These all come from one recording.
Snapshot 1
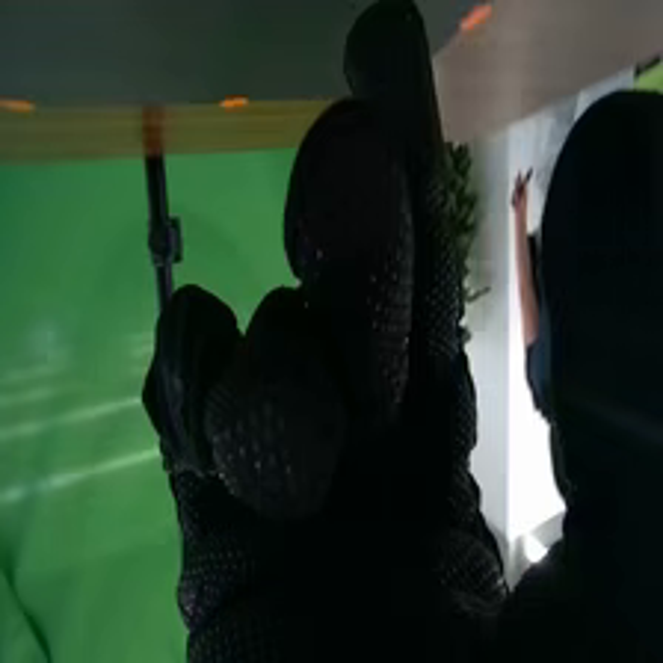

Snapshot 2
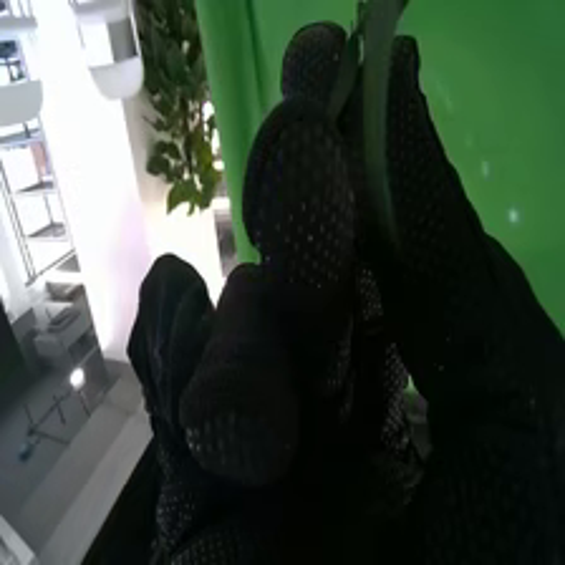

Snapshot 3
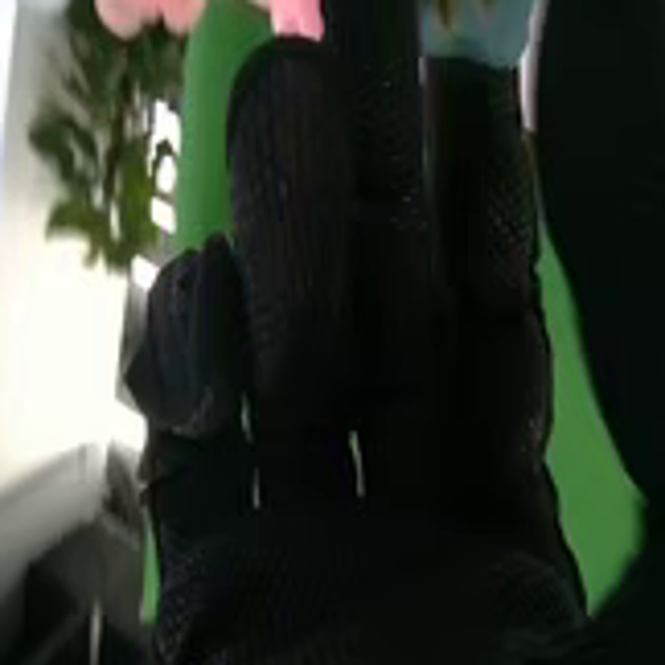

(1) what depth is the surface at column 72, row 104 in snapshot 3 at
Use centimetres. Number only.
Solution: 237.8
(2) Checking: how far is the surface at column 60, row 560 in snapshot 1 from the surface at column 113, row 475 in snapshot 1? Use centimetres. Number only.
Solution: 21.8
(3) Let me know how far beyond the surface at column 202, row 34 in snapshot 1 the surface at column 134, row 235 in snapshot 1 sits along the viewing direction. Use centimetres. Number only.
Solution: 91.7
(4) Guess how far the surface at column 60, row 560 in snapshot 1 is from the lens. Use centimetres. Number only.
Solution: 109.9
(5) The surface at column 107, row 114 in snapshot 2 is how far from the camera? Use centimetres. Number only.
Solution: 235.7
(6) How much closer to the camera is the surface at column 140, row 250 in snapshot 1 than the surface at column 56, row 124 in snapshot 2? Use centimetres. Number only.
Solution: 137.7
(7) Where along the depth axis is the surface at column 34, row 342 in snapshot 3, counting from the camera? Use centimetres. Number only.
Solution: 256.4
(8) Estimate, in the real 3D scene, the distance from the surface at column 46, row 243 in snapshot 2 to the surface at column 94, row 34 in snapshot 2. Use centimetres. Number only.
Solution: 220.5
